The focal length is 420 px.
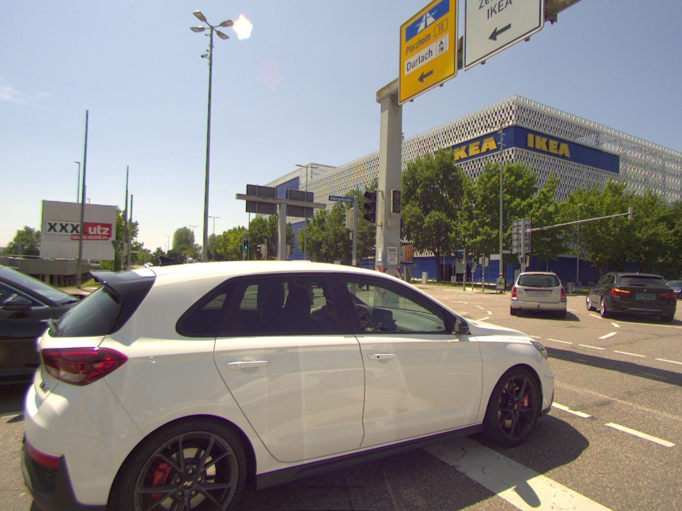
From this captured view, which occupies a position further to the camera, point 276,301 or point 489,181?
point 489,181

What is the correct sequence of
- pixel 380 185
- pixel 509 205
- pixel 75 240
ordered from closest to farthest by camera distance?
pixel 380 185 < pixel 75 240 < pixel 509 205

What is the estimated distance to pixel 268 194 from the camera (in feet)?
88.3

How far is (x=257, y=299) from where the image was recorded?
3385 mm

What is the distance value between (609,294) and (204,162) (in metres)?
19.0

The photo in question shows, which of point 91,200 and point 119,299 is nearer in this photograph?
point 119,299

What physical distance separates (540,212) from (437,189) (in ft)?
50.4

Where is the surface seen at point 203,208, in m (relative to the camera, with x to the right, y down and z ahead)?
(-7.34, -2.39, 22.20)

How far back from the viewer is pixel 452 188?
198 ft

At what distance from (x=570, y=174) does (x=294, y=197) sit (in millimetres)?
65744

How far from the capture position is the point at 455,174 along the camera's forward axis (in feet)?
197

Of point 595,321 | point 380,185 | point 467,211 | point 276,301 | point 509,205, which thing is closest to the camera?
point 276,301

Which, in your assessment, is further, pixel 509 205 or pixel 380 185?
pixel 509 205

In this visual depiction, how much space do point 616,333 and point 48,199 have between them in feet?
118

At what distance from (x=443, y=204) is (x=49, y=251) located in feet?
153

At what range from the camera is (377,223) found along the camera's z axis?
1066cm

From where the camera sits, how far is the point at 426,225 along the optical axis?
5816 cm

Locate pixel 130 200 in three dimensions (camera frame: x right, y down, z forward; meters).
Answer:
(-25.99, -6.48, 51.04)

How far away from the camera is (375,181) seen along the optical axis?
35.4ft

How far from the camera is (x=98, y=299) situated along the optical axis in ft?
6.88

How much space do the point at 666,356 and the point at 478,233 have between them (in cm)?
4407

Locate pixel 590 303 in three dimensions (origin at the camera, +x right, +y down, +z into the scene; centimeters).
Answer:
(962, 180, 1651)

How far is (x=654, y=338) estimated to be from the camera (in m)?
8.91
